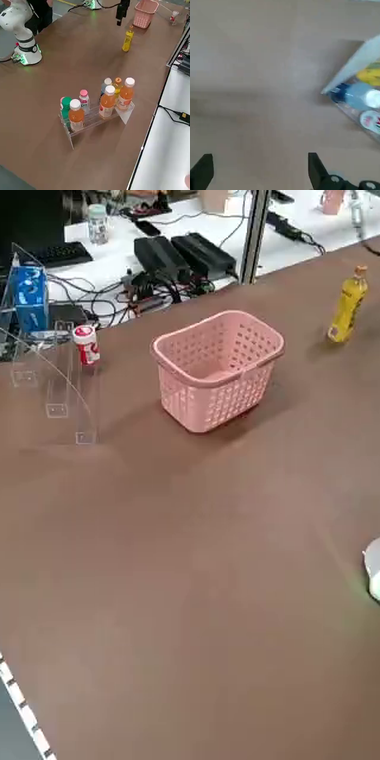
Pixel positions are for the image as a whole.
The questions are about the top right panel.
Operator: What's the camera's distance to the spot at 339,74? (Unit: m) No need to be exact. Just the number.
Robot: 0.57
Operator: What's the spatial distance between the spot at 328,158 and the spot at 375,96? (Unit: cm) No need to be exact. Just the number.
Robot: 33
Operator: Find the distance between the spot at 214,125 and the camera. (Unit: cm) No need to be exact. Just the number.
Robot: 58
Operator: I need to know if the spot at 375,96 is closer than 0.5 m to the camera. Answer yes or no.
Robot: Yes
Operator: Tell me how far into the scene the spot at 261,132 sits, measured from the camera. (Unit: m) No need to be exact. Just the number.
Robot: 0.59
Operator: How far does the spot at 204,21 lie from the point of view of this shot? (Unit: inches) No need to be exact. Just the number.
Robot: 22
